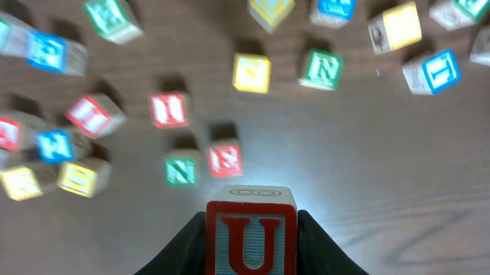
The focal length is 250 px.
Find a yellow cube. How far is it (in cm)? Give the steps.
Location: (253, 64)
Opposite edges: (249, 92), (253, 54)
Size in pixels = √((253 - 249)² + (92 - 54)²) = 38 px
Real size ≈ 3.4 cm
Depth = focal length × real size / size in pixels = 250 × 3.4 / 38 = 22.4 cm
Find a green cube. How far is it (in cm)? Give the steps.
Location: (324, 64)
Opposite edges: (316, 88), (327, 52)
Size in pixels = √((327 - 316)² + (88 - 52)²) = 38 px
Real size ≈ 3.3 cm
Depth = focal length × real size / size in pixels = 250 × 3.3 / 38 = 21.7 cm
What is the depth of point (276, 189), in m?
0.104
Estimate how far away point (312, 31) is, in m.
0.250
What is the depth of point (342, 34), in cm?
25.1
